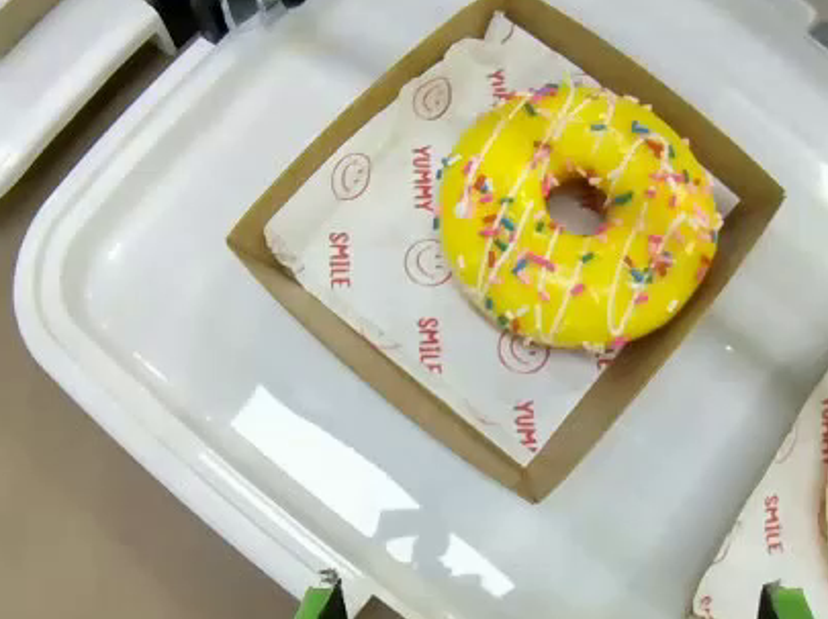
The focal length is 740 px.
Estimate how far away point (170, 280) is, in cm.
23.8
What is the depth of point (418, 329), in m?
0.248
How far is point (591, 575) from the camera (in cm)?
24.2
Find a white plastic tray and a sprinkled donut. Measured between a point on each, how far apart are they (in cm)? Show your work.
White plastic tray: at (561, 595), depth ≈ 24.0 cm
Sprinkled donut: at (565, 289), depth ≈ 22.5 cm
Gap across the image ≈ 9.9 cm
Depth gap = 24.0 - 22.5 = 1.5 cm
Straight-line distance = sqrt(gap across the image^2 + depth gap^2) = sqrt(9.9^2 + 1.5^2) = 10.0 cm
